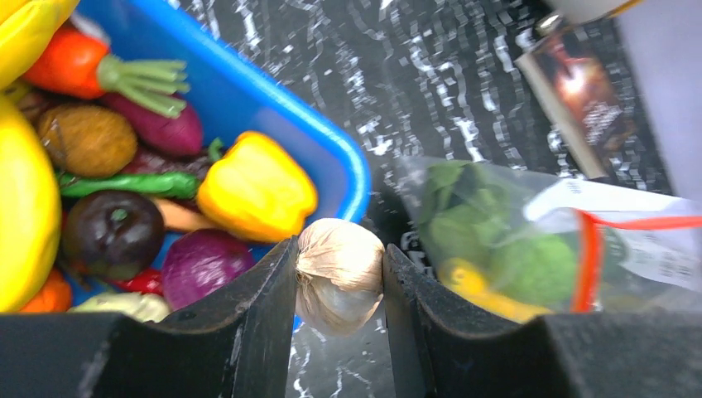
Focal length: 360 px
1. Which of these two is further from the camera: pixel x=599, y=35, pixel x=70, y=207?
pixel x=599, y=35
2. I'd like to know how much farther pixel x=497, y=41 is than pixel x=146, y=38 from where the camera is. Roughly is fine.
roughly 26 cm
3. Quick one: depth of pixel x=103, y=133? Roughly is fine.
roughly 24 cm
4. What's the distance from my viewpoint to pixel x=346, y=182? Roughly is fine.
roughly 26 cm
